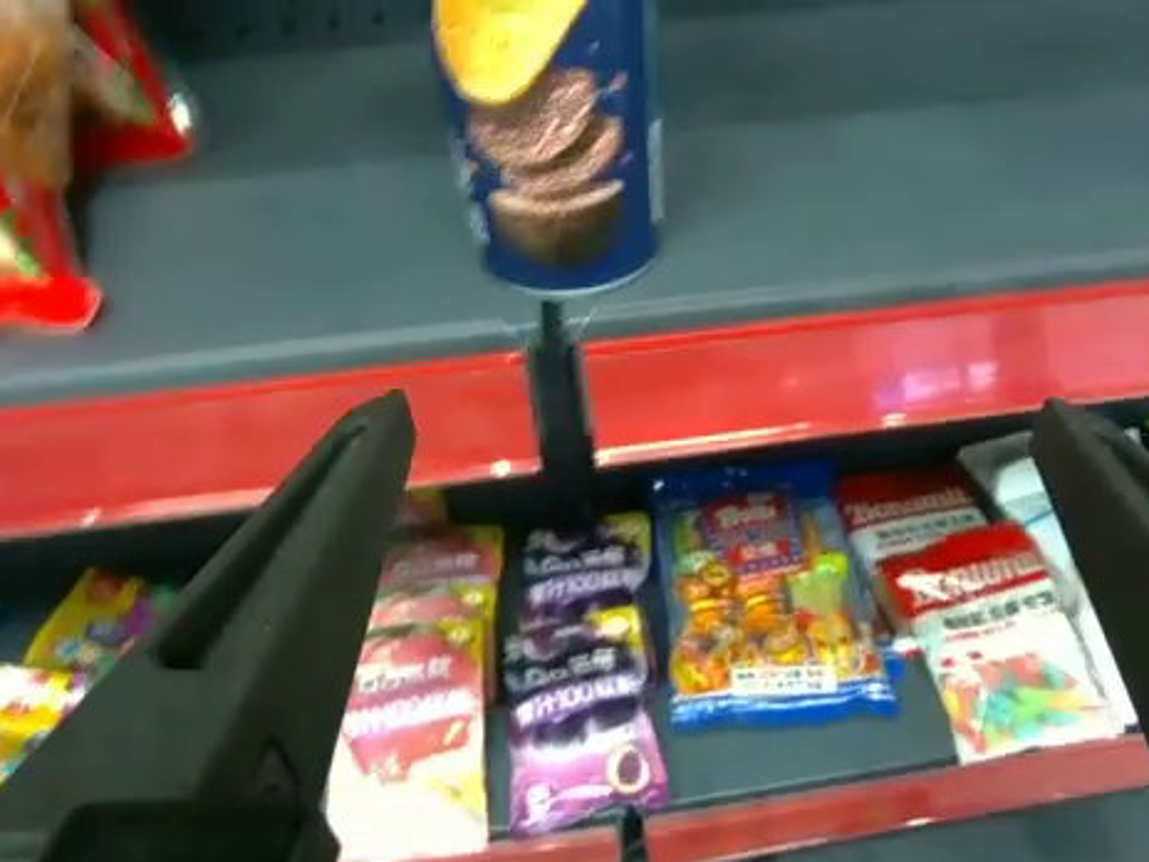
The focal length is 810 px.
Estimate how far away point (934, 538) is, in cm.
68.3
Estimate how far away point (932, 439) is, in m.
0.769
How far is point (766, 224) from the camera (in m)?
0.304
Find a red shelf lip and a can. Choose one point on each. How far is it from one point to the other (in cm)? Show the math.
Red shelf lip: at (164, 454), depth ≈ 26.1 cm
Can: at (546, 60), depth ≈ 22.3 cm
Offset in the image plane ≈ 16.8 cm
Depth offset = 26.1 − 22.3 = 3.8 cm
Straight-line distance = √(offset in the image plane² + depth offset²) = √(16.8² + 3.8²) = 17.2 cm
